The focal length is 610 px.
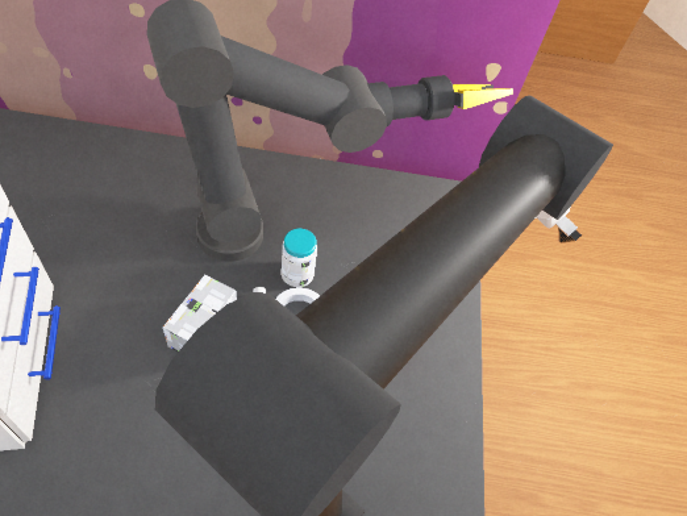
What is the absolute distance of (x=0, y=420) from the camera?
89.1cm

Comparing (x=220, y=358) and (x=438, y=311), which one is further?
(x=438, y=311)

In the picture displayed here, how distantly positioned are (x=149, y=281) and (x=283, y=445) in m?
0.96

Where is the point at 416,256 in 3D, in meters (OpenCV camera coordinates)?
(0.050, -0.001, 0.422)

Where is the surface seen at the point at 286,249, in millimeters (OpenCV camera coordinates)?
(-106, -16, 1133)

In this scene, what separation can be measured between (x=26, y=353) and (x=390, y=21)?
863 mm

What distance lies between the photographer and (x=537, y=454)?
1.71 meters

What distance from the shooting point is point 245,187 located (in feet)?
3.79

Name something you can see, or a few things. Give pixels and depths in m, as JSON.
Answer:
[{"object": "jar", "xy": [299, 257], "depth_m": 1.130}]

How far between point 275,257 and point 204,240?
146mm

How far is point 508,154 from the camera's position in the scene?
580mm

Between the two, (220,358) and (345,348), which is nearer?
(220,358)

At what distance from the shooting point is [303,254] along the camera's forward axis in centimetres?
112.5

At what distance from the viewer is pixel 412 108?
3.660ft

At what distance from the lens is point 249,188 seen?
117.7 centimetres

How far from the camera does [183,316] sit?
1.07m

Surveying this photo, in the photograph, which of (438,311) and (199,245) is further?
(199,245)

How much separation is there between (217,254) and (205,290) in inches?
5.10
